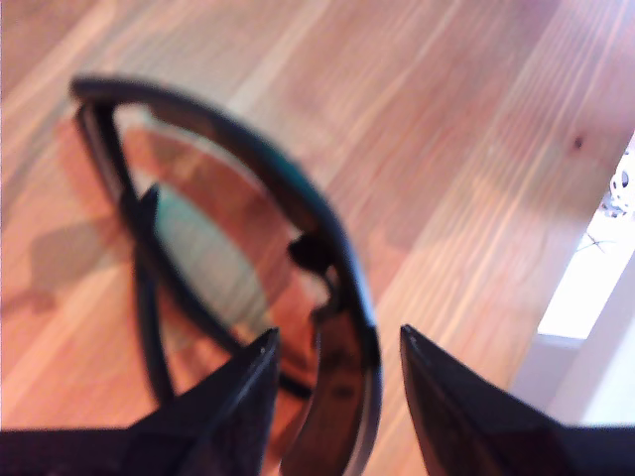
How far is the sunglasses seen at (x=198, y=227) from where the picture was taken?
The sunglasses seen at (x=198, y=227) has a depth from the camera of 15.4cm.
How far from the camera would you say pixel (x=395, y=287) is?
The distance between the lens and pixel (x=395, y=287) is 18.9cm.
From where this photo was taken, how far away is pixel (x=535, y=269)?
Pixel (x=535, y=269) lies at roughly 22.5cm from the camera.
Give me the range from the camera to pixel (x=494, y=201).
Pixel (x=494, y=201) is at a depth of 21.3cm.
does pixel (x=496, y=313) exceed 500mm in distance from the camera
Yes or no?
no
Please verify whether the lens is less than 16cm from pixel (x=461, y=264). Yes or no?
no
